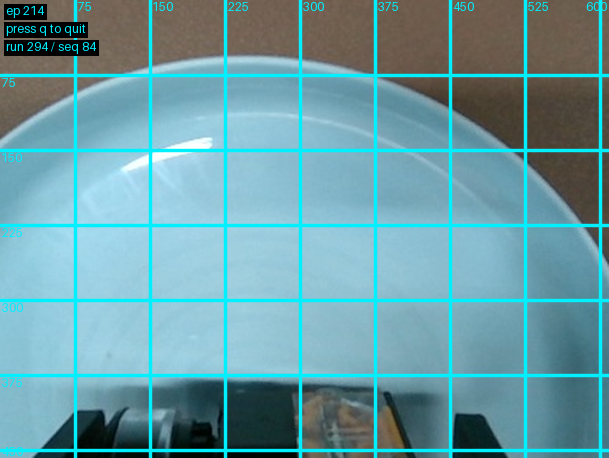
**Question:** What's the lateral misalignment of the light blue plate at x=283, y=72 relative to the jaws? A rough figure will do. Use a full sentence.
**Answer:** Seen from the wrist camera, the light blue plate at x=283, y=72 is offset from the fingertips by 3 mm right.

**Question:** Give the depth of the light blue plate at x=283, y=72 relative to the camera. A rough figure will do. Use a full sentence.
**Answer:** From the viewpoint of this photo, the light blue plate at x=283, y=72 is 131 mm away.

